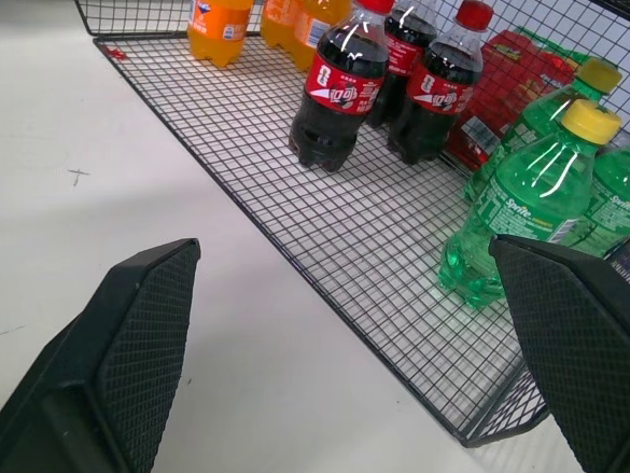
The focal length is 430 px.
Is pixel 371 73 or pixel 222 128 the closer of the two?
pixel 371 73

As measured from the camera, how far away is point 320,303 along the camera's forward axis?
293mm

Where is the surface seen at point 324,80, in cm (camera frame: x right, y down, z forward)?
(0.8, -12.5, 33.6)

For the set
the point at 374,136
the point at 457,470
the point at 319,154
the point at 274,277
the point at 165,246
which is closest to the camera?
the point at 165,246

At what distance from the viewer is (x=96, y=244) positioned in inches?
10.42

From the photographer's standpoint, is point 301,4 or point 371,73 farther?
point 301,4

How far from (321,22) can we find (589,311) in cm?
47.9

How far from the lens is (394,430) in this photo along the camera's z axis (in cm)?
24.7

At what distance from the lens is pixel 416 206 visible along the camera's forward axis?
0.412 m

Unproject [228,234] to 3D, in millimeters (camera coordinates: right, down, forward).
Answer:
(-62, -2, 308)

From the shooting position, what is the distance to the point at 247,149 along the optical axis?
38.4cm

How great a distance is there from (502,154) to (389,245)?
14.0cm

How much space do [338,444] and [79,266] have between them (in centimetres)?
18.1

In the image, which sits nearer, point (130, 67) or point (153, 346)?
point (153, 346)

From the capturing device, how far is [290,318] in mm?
276

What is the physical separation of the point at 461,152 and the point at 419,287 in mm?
223

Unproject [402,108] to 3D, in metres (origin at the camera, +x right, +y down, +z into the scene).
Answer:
(0.096, -0.140, 0.463)

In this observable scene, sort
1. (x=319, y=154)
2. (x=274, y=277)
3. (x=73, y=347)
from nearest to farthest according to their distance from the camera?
(x=73, y=347) < (x=274, y=277) < (x=319, y=154)

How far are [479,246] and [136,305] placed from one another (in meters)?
0.271

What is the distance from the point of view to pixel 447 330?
316 millimetres

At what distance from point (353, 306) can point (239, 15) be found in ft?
1.053

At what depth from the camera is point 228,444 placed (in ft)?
0.697

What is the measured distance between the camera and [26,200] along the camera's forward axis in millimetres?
269
